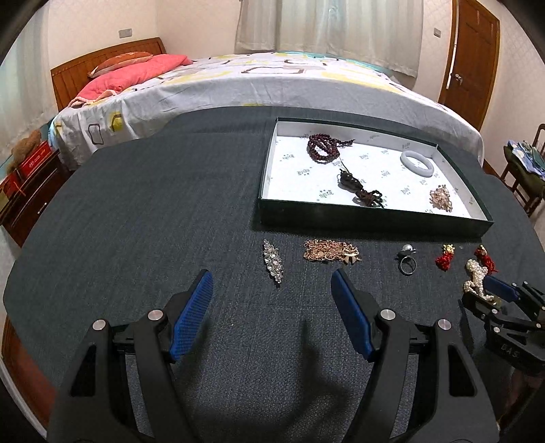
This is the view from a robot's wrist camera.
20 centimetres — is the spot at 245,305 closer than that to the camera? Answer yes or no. Yes
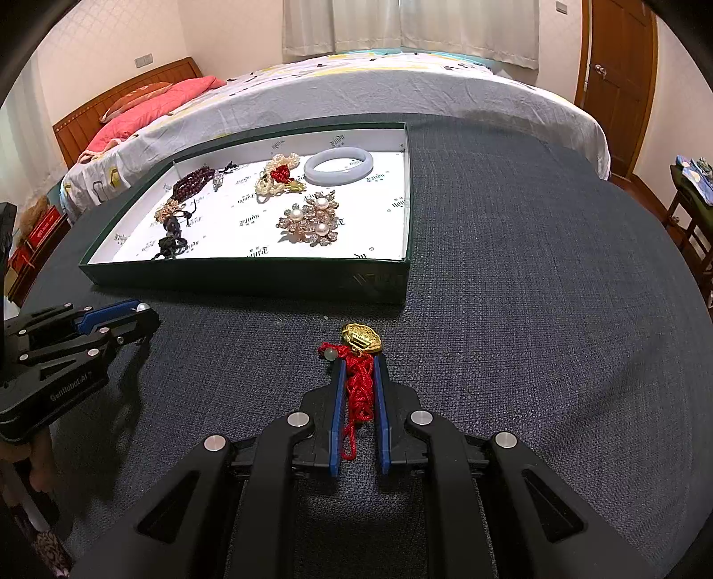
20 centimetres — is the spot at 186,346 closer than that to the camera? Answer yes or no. Yes
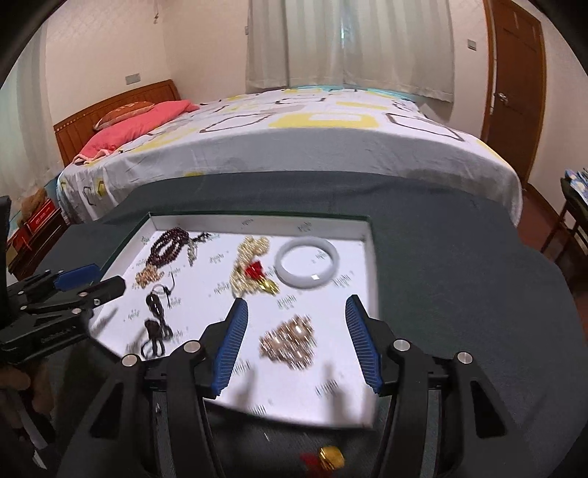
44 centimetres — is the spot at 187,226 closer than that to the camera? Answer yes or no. Yes
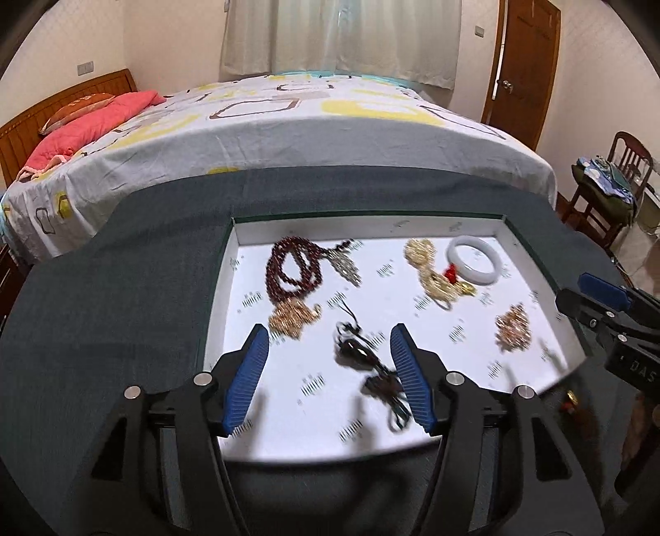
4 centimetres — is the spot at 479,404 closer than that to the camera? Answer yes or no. No
